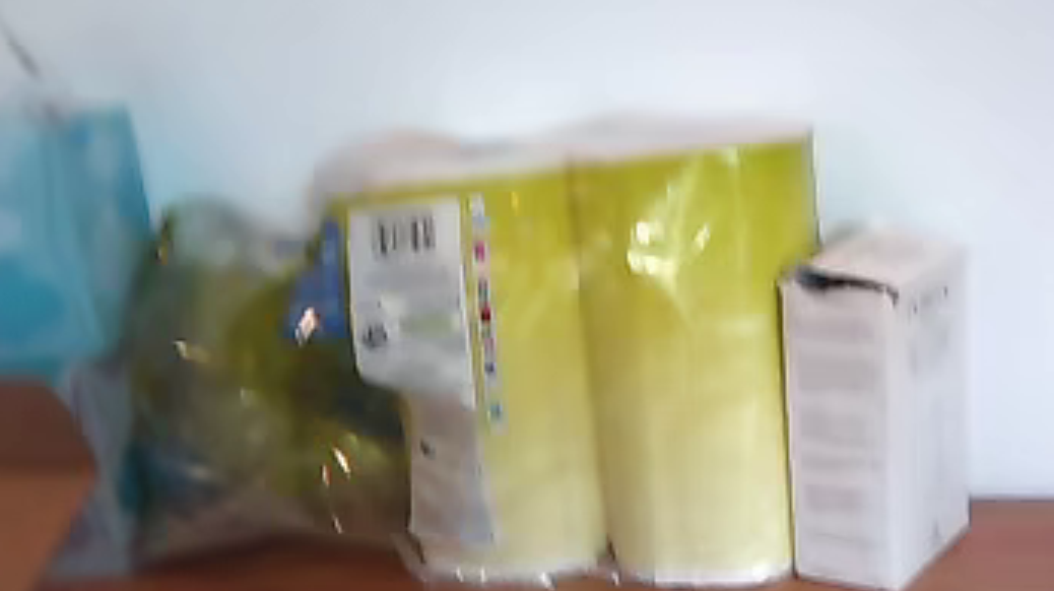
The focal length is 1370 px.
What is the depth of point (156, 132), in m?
0.773
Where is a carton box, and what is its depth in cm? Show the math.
Location: (875, 312)
Edges: (869, 233), (888, 589)
Apparent size = sqrt((888 - 869)^2 + (589 - 233)^2) = 357 px
Real size ≈ 17.2 cm
Depth = focal length * real size / apparent size = 1370 * 17.2 / 357 = 66.0 cm
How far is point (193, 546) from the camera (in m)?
0.754
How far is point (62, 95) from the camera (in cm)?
76.8
